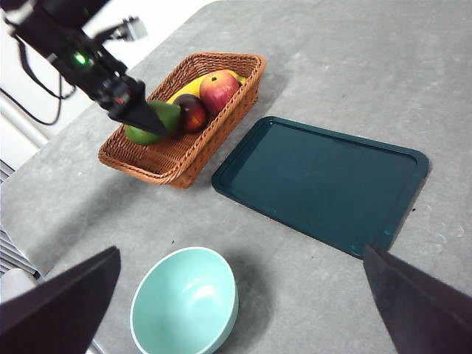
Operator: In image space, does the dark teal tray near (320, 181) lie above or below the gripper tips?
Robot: above
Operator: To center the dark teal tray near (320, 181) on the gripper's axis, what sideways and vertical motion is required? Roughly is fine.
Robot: right by 11 centimeters and down by 10 centimeters
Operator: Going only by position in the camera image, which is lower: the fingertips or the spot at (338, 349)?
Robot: the spot at (338, 349)
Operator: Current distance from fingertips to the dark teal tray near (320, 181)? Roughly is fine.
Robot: approx. 34 centimeters
